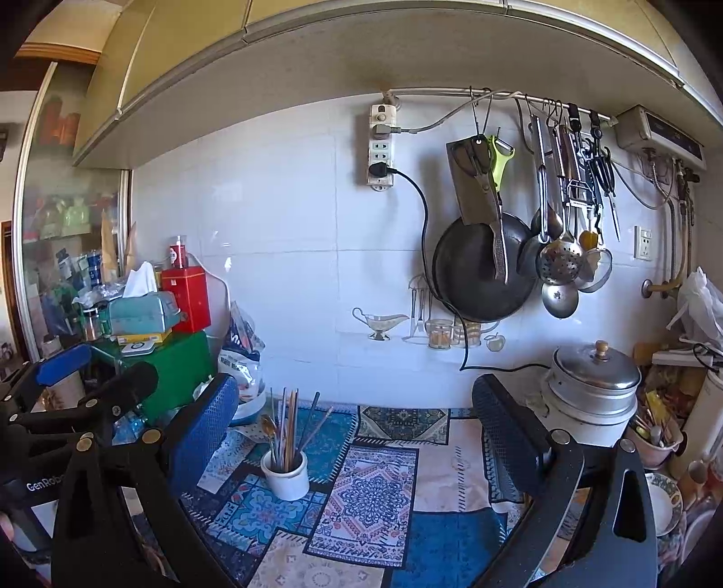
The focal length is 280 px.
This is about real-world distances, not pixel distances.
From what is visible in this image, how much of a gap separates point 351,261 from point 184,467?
60.5 cm

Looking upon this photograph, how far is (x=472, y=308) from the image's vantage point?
1.779 ft

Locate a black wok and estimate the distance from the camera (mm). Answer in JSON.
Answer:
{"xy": [479, 272], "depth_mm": 508}

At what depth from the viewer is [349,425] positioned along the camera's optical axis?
72.4cm

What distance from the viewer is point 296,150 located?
2.034 feet

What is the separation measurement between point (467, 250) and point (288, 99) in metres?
0.549

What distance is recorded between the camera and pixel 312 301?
700 millimetres

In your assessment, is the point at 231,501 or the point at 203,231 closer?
the point at 231,501

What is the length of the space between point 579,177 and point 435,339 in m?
0.499

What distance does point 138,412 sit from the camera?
1.628ft

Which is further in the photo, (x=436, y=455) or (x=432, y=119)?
(x=436, y=455)

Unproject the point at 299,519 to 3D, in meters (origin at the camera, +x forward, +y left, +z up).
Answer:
(0.410, 0.104, -0.429)

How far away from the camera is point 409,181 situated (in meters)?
0.532

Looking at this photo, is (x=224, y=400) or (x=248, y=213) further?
(x=248, y=213)

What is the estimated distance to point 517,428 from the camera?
0.243ft

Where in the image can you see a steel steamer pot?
(592,385)

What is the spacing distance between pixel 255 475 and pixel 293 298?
455 mm

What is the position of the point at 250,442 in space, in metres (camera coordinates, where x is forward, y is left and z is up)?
(0.635, 0.272, -0.379)

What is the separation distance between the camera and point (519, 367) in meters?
0.598
